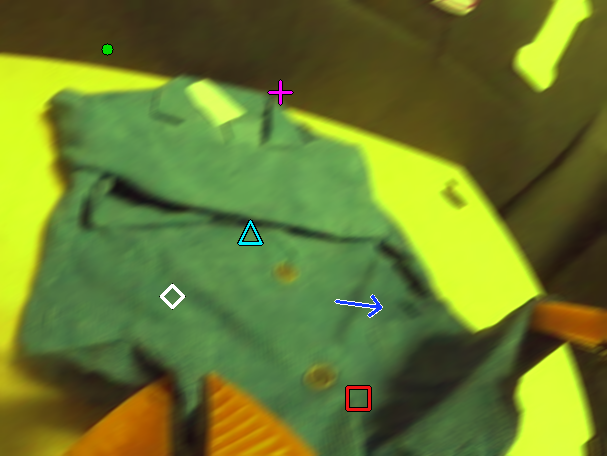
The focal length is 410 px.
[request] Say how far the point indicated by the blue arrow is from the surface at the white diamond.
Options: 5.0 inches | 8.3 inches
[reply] 8.3 inches
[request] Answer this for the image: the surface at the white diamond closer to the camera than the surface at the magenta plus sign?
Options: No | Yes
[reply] Yes
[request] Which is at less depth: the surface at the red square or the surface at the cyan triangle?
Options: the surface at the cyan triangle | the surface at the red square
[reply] the surface at the red square
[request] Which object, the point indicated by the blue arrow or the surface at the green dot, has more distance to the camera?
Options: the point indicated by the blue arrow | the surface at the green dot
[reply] the surface at the green dot
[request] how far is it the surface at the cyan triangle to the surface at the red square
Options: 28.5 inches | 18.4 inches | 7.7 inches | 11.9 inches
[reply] 7.7 inches
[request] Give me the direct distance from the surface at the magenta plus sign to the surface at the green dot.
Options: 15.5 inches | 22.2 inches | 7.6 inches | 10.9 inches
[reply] 10.9 inches
